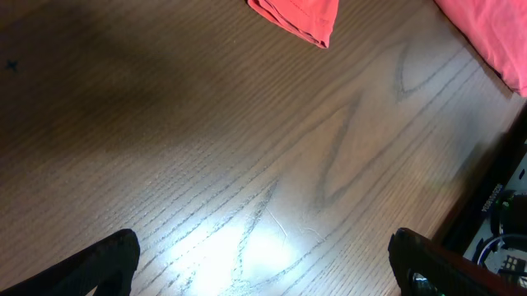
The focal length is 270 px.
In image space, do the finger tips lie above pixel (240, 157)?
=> no
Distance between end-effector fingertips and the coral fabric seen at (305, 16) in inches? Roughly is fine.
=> 7
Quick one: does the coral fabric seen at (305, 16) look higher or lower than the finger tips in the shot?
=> higher
